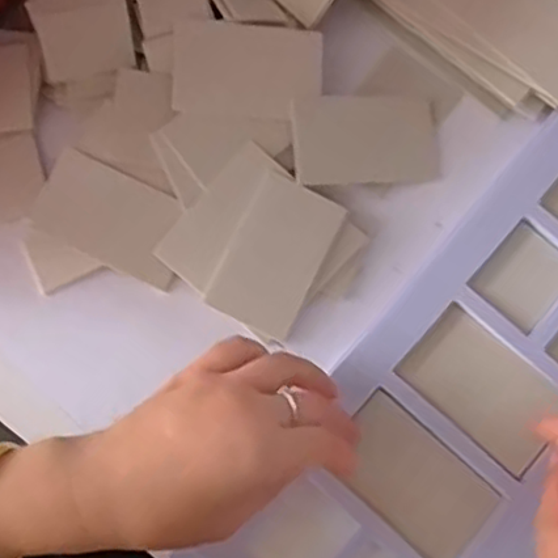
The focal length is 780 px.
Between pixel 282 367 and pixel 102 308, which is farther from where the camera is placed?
pixel 102 308

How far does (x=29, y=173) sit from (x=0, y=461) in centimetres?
19.5

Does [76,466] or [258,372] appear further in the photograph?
[258,372]

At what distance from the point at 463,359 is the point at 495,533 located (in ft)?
0.31

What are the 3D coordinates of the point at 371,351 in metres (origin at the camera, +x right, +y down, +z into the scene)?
(0.051, 0.041, 0.440)

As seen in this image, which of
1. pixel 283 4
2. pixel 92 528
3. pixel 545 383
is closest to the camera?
pixel 92 528

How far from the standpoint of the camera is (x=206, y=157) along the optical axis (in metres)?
0.46

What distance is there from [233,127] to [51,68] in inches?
4.67

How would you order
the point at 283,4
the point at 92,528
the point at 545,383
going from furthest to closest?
the point at 283,4 > the point at 545,383 > the point at 92,528

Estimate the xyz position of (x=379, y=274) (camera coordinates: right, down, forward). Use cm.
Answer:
(5.9, -0.3, 46.6)

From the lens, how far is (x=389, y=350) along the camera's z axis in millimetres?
442

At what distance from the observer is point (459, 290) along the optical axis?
449 mm

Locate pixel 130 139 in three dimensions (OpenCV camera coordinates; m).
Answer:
(-0.087, -0.081, 0.451)

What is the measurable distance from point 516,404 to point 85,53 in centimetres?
32.1

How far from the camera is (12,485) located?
0.33 metres

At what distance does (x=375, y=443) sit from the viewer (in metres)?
0.44

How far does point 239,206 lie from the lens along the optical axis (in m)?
0.46

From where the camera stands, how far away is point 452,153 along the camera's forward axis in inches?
18.93

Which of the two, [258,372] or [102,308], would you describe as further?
[102,308]

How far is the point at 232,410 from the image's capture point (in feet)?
1.18

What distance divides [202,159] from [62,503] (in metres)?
0.21

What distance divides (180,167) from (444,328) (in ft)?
0.58

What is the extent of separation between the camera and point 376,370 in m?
0.44
